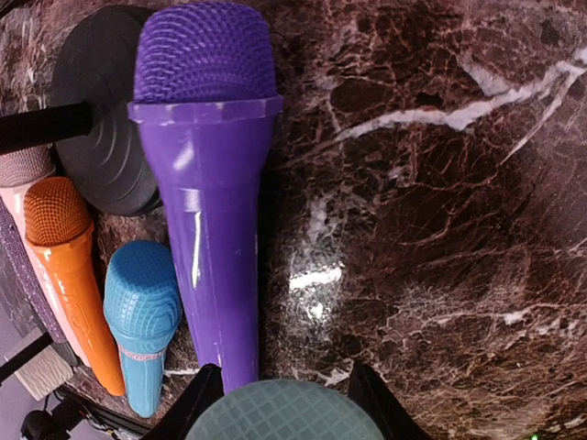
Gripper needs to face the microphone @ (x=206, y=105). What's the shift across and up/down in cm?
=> Move 2.0cm to the left and 8.1cm up to align with the microphone @ (x=206, y=105).
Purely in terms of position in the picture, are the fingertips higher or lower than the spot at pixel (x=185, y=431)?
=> The fingertips are higher in the picture.
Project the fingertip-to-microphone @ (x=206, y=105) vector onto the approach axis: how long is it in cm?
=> Roughly 1.8cm ahead of the tips.
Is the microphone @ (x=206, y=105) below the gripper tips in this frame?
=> No.
